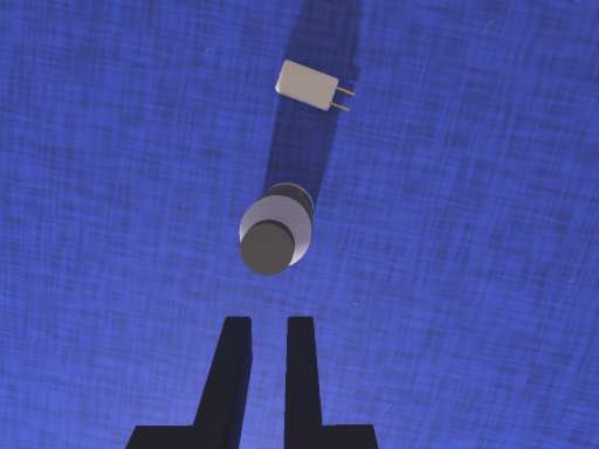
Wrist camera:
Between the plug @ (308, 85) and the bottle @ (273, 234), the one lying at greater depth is the plug.
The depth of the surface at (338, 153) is 35.9 cm.
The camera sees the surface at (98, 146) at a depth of 36.8 cm.
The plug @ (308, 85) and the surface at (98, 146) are 18.9 cm apart.
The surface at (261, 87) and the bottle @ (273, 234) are 16.7 cm apart.
